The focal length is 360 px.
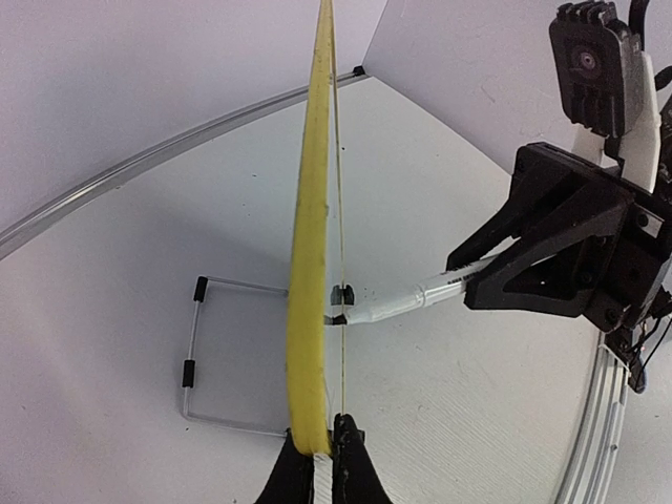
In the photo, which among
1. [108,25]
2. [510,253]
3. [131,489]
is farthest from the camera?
[108,25]

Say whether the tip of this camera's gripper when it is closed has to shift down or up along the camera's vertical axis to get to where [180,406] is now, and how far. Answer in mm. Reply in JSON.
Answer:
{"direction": "down", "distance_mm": 100}

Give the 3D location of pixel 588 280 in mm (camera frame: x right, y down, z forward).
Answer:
(125, 17, 139)

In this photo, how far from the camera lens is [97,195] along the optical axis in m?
0.402

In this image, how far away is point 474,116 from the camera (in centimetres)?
73.1

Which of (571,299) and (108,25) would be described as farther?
(108,25)

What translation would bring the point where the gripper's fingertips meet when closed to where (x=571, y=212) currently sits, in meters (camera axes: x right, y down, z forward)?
(0.102, -0.065, 0.031)

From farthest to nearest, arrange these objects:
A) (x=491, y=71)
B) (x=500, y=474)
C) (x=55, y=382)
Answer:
1. (x=491, y=71)
2. (x=500, y=474)
3. (x=55, y=382)

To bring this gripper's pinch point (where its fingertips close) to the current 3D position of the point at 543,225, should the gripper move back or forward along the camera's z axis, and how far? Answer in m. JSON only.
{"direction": "forward", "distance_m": 0.035}

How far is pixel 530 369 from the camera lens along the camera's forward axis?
42.5 centimetres

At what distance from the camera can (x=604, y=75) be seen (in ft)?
0.328

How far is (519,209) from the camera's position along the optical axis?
0.144 meters

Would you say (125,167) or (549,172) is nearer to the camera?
(549,172)

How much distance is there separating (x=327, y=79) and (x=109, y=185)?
435 millimetres

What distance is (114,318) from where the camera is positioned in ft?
1.050

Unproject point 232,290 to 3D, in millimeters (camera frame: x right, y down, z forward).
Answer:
(-103, 49, 380)

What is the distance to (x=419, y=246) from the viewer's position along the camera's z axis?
498mm

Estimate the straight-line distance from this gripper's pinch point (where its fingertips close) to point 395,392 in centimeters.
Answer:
29.8

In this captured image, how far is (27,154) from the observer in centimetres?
31.9

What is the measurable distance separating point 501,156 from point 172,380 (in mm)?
774

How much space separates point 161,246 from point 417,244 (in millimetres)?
340

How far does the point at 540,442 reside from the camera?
0.361m

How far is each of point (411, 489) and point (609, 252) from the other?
30.3 cm

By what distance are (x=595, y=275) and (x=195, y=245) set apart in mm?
385

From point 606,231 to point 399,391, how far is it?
0.973 ft

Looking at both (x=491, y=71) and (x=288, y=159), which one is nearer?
(x=288, y=159)

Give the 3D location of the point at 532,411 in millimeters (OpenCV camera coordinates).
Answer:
(274, 220, 387)
